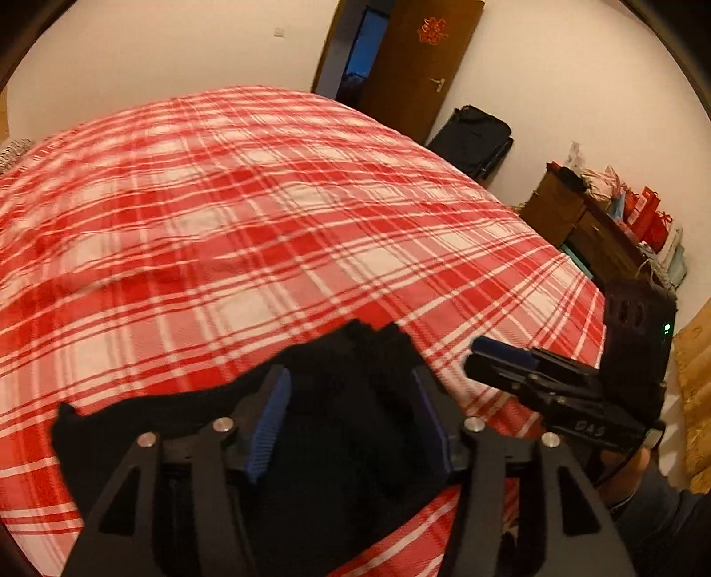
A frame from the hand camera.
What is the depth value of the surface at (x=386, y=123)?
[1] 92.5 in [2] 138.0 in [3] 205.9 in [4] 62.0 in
1
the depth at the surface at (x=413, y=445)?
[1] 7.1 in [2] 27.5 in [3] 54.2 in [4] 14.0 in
1
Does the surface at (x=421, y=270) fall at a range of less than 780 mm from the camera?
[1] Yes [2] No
1
